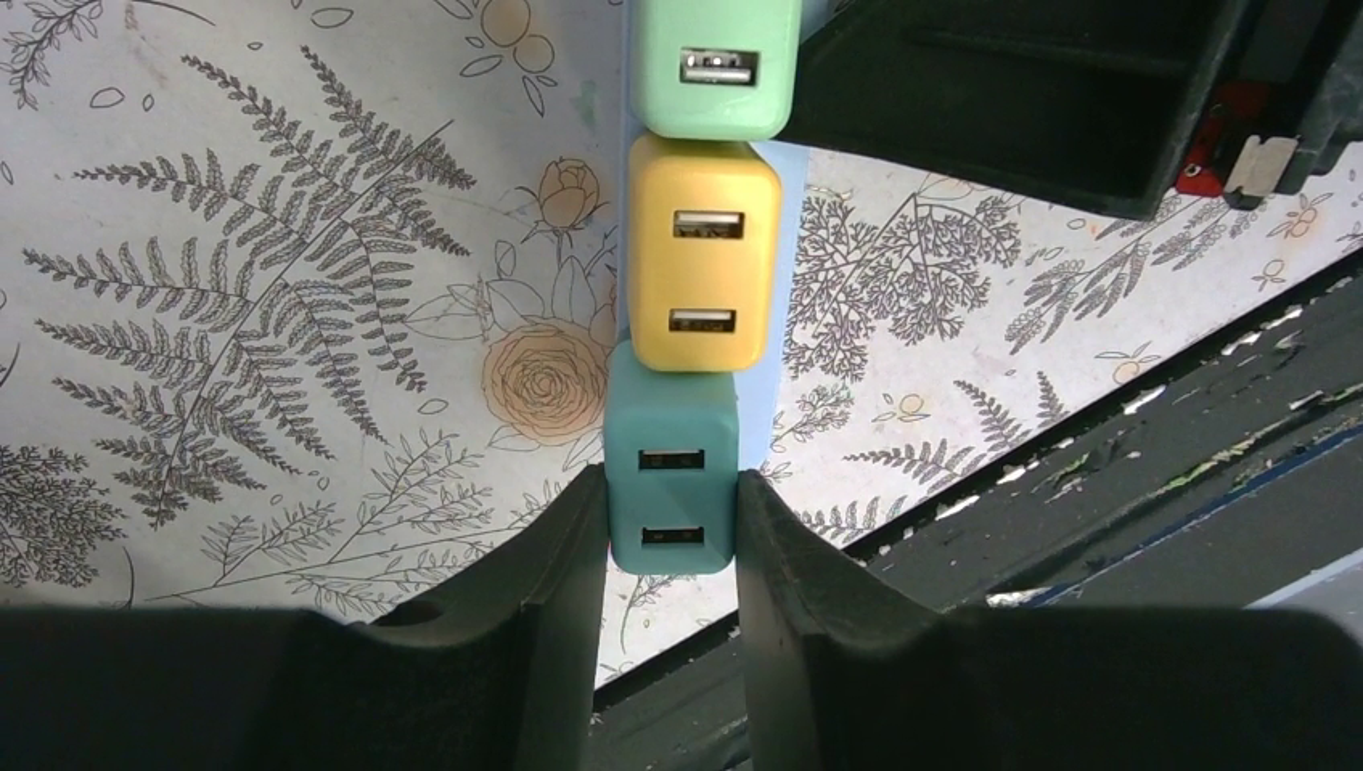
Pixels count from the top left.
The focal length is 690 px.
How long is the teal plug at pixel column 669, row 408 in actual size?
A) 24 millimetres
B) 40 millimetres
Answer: B
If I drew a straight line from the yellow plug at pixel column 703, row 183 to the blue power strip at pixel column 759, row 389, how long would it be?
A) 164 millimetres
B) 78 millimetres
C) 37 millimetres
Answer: B
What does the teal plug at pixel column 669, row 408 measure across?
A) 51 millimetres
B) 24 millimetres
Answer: B
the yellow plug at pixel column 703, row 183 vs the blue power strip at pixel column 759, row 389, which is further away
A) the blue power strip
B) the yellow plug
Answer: A
